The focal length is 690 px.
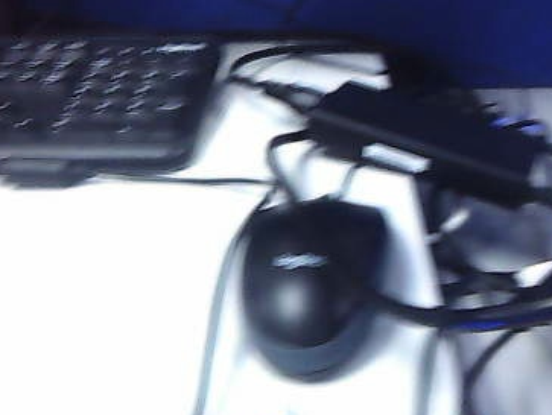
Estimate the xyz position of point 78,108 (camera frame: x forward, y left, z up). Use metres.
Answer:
(0.433, 0.120, 0.061)

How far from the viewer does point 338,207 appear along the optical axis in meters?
0.306

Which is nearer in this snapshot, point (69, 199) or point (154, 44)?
point (69, 199)

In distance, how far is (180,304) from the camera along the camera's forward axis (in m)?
0.306

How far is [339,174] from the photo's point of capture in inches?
15.40

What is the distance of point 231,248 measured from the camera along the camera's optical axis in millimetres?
335

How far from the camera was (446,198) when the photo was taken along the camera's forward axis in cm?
39.4

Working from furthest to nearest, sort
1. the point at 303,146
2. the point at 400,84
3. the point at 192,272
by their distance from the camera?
the point at 400,84
the point at 303,146
the point at 192,272

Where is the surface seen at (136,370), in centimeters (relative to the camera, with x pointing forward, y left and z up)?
(27.5, 5.3, -6.2)

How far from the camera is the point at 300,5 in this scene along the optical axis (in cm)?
60.7

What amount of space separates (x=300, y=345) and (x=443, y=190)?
171mm

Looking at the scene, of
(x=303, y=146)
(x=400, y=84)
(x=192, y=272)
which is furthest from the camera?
(x=400, y=84)

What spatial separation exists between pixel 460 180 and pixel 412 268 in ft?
0.296

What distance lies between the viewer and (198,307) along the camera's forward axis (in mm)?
303

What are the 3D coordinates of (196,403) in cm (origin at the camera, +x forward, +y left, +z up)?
(25.7, 2.8, -7.0)

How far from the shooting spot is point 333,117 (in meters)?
0.400

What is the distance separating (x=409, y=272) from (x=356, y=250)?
0.038 meters

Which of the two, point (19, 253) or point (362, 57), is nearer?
point (19, 253)

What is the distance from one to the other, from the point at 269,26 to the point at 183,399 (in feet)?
1.402

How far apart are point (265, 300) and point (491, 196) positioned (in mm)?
172

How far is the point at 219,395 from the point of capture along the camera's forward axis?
0.261 m

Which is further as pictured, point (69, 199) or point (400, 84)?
point (400, 84)

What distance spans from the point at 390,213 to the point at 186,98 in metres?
0.164
